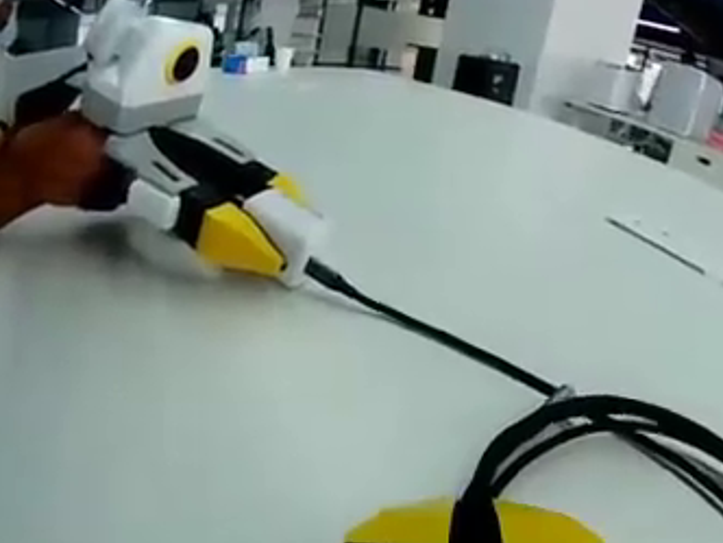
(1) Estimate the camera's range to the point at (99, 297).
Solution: About 24.7 centimetres.
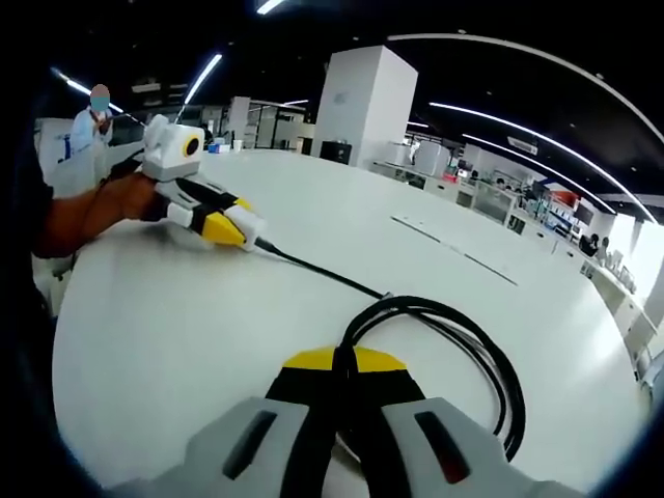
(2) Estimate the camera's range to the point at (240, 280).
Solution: About 20.1 centimetres.
